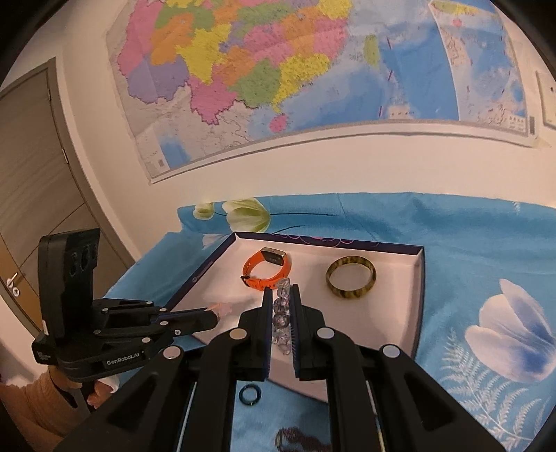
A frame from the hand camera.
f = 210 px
(1) how much behind pixel (287,391) is pixel (255,122)
Answer in centimeters. Return JSON.
Solution: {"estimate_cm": 16.2}
(2) how much behind pixel (352,75) is pixel (193,91)
Answer in centimeters. Return JSON.
Solution: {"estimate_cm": 11.5}
(3) how much behind pixel (274,183) is pixel (112,244)
Answer in centimeters. Return JSON.
Solution: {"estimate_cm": 65.0}
